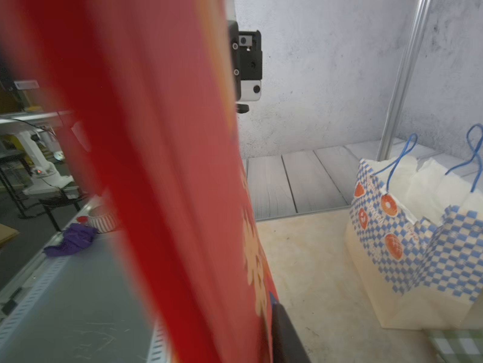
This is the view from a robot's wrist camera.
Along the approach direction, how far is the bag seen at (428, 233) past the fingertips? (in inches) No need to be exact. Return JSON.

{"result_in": 8}

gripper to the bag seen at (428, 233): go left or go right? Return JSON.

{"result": "right"}

